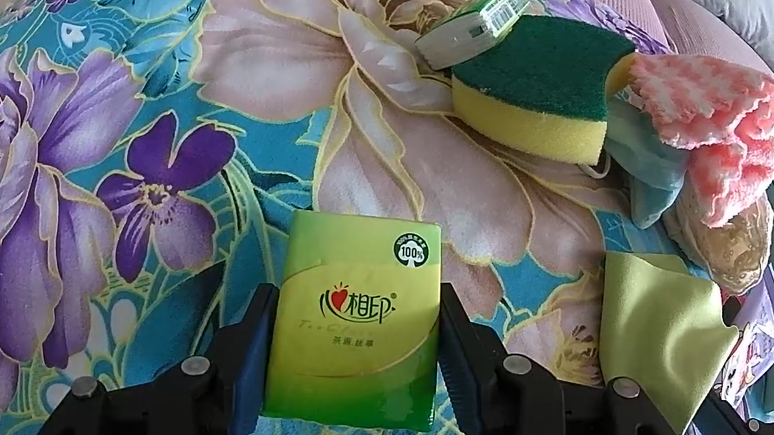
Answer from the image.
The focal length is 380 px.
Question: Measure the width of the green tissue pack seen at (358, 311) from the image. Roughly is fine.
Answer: I'd put it at 4 centimetres.

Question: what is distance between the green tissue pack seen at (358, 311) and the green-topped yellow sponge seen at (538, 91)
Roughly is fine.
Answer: I'd say 12 centimetres.

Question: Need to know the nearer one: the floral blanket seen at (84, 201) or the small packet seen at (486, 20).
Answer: Closer: the floral blanket

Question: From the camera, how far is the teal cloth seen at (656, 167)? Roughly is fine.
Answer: I'd estimate 14 centimetres.

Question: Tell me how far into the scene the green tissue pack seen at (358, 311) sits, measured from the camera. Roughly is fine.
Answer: Somewhere near 10 centimetres.

